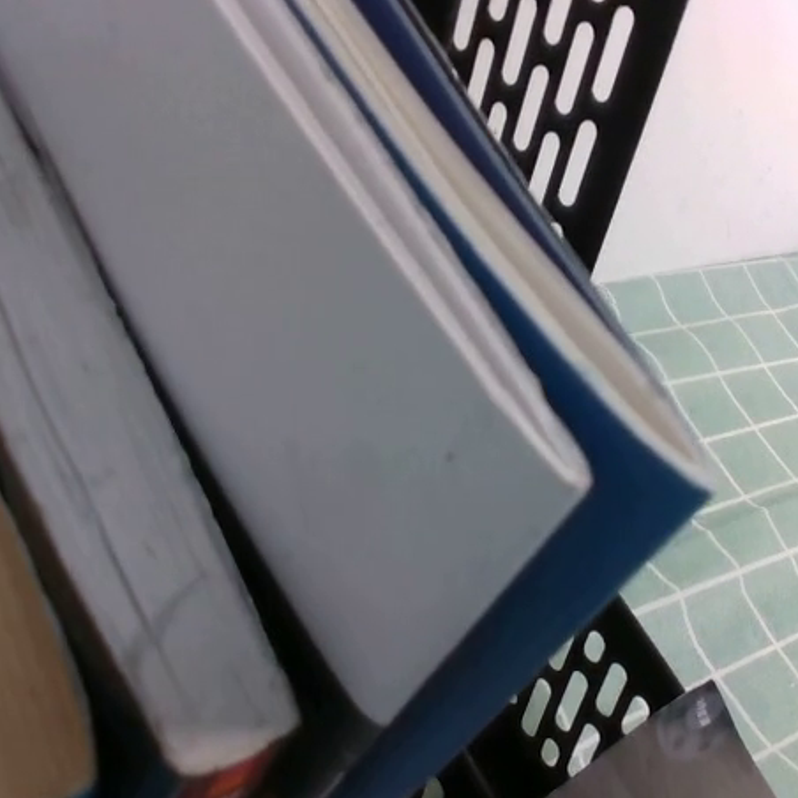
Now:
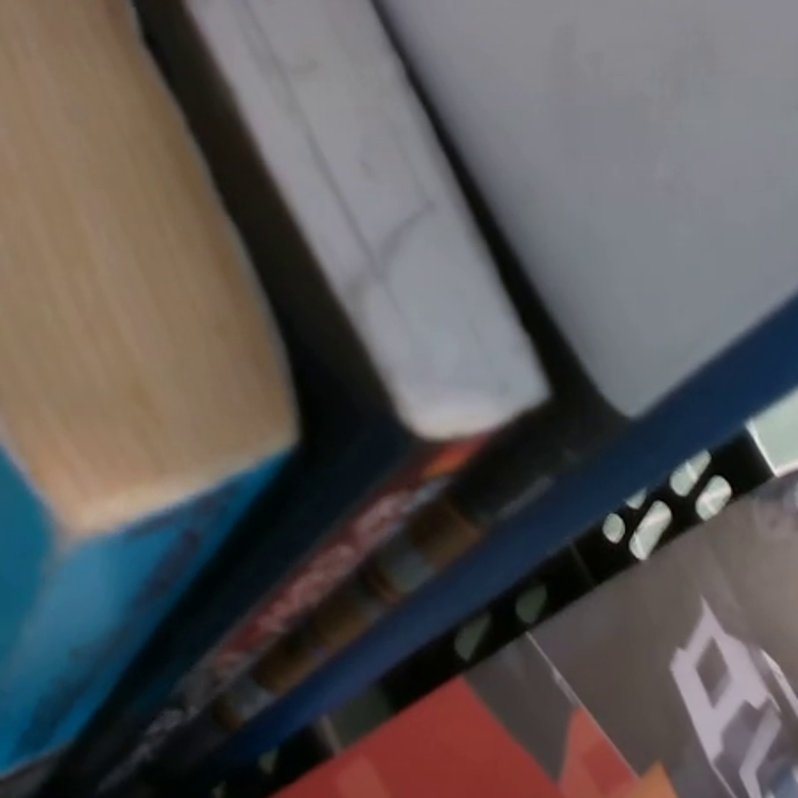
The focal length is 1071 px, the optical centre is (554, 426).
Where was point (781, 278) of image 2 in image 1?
[454, 620]
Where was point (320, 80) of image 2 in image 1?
[115, 485]
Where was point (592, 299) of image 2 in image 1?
[337, 635]
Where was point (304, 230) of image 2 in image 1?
[93, 613]
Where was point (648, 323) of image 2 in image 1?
[377, 654]
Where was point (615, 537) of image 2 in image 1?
[548, 765]
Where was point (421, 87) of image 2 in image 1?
[206, 472]
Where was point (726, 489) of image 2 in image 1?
[646, 708]
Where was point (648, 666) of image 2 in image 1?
out of view
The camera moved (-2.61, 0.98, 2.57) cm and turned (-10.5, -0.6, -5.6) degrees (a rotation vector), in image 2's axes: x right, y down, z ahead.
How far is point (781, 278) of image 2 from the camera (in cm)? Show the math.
Same point in image 1: (454, 620)
Lens distortion: small
With the camera's turn undone = (454, 620) rotated by (10.5, 0.6, 5.6) degrees = (458, 412)
Parallax in x = 458 - 781 = -323 px
Pixels from centre = 458 - 554 = -96 px
Depth = (focal length · move right - pixels from centre · move ahead) / parallax = (1071 · (-2.61) - (-96) · 2.57) / (-323) = (-2795.31 - (-246.72)) / (-323) = -2548.59 / (-323) = 7.9 cm
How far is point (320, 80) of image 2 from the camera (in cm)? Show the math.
Same point in image 1: (115, 485)
Lens distortion: small
With the camera's turn undone = (115, 485) rotated by (10.5, 0.6, 5.6) degrees = (130, 245)
Parallax in x = 130 - 320 = -190 px
Pixels from centre = 130 - 554 = -424 px
Depth = (focal length · move right - pixels from centre · move ahead) / parallax = (1071 · (-2.61) - (-424) · 2.57) / (-190) = (-2795.31 - (-1089.68)) / (-190) = -1705.63 / (-190) = 9.0 cm
